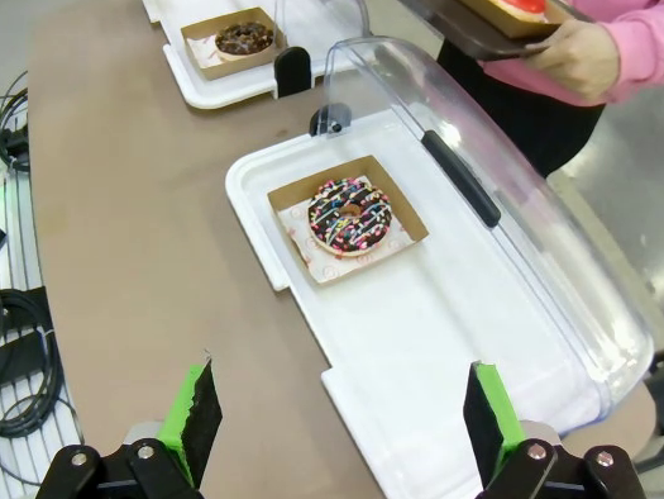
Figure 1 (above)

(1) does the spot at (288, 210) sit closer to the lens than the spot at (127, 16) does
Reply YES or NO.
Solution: YES
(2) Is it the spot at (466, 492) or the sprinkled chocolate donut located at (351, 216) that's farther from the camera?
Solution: the sprinkled chocolate donut located at (351, 216)
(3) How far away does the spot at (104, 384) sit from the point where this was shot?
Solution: 43.2cm
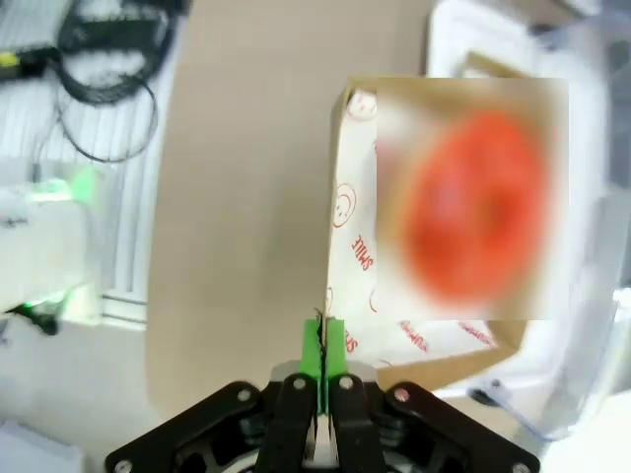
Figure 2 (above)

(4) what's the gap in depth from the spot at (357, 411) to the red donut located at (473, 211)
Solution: 6.1cm
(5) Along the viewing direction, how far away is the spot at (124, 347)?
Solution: 90.2cm
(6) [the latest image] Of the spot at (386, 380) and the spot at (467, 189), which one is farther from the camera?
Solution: the spot at (386, 380)
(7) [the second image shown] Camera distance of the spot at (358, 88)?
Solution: 14.7cm
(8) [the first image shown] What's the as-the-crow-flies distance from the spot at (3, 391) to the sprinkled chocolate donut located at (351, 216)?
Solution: 57.3cm
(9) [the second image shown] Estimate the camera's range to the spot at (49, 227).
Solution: 34.7cm
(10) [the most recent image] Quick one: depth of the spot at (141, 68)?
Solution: 42.7cm
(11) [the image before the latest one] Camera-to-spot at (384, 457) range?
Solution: 39.8cm
